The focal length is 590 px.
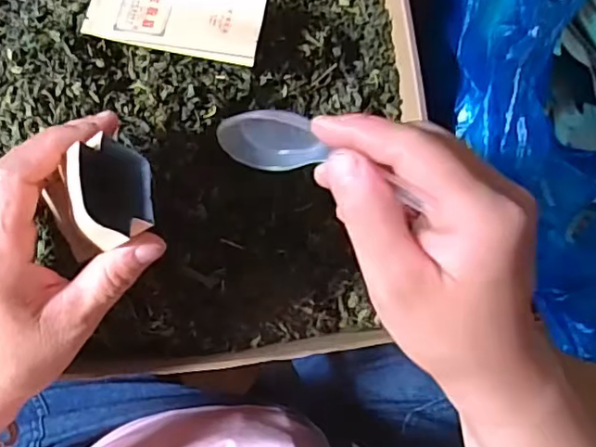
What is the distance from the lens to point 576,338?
1.498ft

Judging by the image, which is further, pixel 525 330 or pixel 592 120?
pixel 592 120

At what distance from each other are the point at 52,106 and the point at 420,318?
0.237 m

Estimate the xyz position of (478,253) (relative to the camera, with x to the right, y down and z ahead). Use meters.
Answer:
(0.066, 0.011, 0.243)

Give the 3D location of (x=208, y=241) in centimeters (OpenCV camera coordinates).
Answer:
(-6.3, 1.3, 40.4)

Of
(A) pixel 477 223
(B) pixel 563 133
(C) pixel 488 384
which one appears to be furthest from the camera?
(B) pixel 563 133

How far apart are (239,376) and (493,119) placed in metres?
0.352

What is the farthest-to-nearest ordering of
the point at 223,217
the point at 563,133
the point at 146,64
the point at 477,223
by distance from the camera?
the point at 563,133 > the point at 223,217 > the point at 146,64 > the point at 477,223

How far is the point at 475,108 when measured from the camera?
1.279ft

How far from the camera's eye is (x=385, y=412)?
519mm

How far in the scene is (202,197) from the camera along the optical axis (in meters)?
0.404

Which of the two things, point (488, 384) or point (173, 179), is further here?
point (173, 179)

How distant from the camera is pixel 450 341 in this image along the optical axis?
0.257 meters

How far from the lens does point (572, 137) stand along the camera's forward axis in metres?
0.496

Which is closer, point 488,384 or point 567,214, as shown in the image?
point 488,384

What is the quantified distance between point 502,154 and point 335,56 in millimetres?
121

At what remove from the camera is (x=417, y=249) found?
25.5 centimetres

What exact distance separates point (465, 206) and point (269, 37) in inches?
7.78

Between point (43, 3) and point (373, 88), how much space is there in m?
0.229

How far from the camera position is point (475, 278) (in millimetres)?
246

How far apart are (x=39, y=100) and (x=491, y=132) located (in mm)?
271

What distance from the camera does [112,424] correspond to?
17.47 inches

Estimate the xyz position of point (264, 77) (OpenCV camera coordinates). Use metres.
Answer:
(-0.023, -0.094, 0.382)
